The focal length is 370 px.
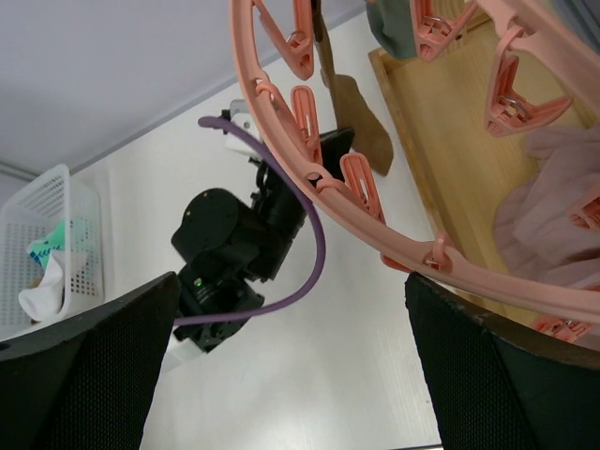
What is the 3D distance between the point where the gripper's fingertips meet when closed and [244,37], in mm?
124

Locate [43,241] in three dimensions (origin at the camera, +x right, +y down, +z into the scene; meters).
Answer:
(-0.618, 0.032, 0.875)

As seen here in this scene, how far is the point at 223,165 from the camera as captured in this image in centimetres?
73.6

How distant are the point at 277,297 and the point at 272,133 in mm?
460

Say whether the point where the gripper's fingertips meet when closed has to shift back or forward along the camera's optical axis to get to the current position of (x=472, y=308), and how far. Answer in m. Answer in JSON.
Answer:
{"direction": "back", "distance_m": 0.045}

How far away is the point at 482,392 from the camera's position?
0.088m

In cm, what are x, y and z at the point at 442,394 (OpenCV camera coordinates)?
(4.4, 5.1, 11.1)

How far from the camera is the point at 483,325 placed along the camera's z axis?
0.091 meters

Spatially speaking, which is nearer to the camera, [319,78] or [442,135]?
[442,135]

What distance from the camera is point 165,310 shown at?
0.133 meters

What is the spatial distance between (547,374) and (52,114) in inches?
38.79

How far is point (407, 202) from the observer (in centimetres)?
55.2

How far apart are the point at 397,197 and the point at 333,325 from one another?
0.219 m

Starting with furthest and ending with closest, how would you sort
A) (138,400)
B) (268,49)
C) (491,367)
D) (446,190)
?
1. (268,49)
2. (446,190)
3. (138,400)
4. (491,367)

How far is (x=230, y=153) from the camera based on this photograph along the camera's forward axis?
737 millimetres

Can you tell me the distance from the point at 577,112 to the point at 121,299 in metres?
0.580

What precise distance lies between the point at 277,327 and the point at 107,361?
52.0cm

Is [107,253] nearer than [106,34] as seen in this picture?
No

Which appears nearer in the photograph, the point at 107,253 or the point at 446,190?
the point at 446,190

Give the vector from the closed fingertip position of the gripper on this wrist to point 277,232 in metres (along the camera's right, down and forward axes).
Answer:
(-0.018, -0.016, 0.211)

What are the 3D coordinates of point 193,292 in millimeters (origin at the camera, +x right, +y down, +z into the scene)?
(-101, 62, 348)

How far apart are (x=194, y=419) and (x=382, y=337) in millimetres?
357

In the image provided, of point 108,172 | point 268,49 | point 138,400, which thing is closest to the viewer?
point 138,400

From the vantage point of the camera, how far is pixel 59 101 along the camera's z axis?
77.1 cm

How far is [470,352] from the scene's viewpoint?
9.5 cm

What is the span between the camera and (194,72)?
774mm

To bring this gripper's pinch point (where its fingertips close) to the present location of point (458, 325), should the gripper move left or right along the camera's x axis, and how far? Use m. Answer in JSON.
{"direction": "right", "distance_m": 0.048}
